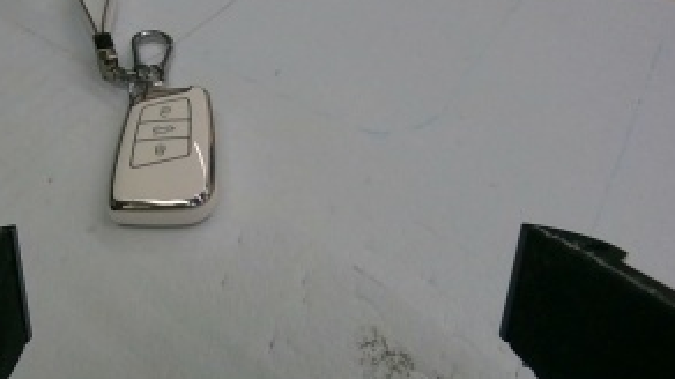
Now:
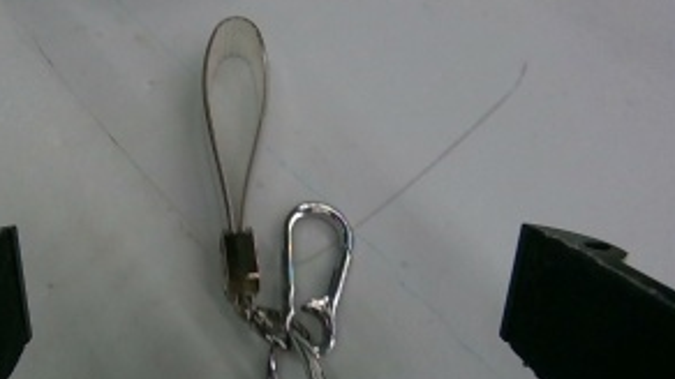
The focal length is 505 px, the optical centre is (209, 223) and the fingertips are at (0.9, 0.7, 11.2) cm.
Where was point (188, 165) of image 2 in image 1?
[72, 29]
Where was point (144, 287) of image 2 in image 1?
[53, 83]
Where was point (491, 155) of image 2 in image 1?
[252, 5]
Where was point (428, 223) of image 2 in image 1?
[219, 34]
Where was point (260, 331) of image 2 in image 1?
[120, 79]
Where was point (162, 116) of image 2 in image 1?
[55, 14]
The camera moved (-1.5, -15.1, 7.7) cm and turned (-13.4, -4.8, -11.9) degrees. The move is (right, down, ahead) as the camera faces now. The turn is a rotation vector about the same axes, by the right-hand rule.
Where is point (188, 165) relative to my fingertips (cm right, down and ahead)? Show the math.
Same point in image 1: (72, 29)
Lens distortion: small
Without the rotation = (72, 29) rotated by (13.4, 4.8, 11.9) degrees = (162, -141)
Shift in y = -141 - 165 = -306 px
Pixels from centre = -141 - 223 = -364 px
Depth = (focal length · move down - pixels from centre · move ahead) / shift = (505 · (-15.1) - (-364) · 7.7) / (-306) = (-7625.5 - (-2802.8)) / (-306) = -4822.7 / (-306) = 15.8 cm
Right of the camera = (x - centre x) · depth / focal length = (188 - 209) · 15.8 / 505 = -0.7 cm
Down from the camera = (y - centre y) · depth / focal length = (165 - 223) · 15.8 / 505 = -1.8 cm
From the fingertips = (right, down, depth) - fingertips = (-0.7, -1.8, 15.8) - (0.9, 0.7, 11.2) = (-1.6, -2.5, 4.6) cm
Between the fingers? no
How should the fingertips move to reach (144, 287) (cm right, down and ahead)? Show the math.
Same point in image 1: (53, 83)
Lens distortion: small
Without the rotation = (53, 83) rotated by (13.4, 4.8, 11.9) degrees = (132, -79)
Shift in y = -79 - 287 = -366 px
Pixels from centre = -79 - 223 = -302 px
Depth = (focal length · move down - pixels from centre · move ahead) / shift = (505 · (-15.1) - (-302) · 7.7) / (-366) = (-7625.5 - (-2325.4)) / (-366) = -5300.1 / (-366) = 14.5 cm
Right of the camera = (x - centre x) · depth / focal length = (144 - 209) · 14.5 / 505 = -1.9 cm
Down from the camera = (y - centre y) · depth / focal length = (287 - 223) · 14.5 / 505 = 1.8 cm
From the fingertips = (right, down, depth) - fingertips = (-1.9, 1.8, 14.5) - (0.9, 0.7, 11.2) = (-2.8, 1.1, 3.3) cm
Between the fingers? no
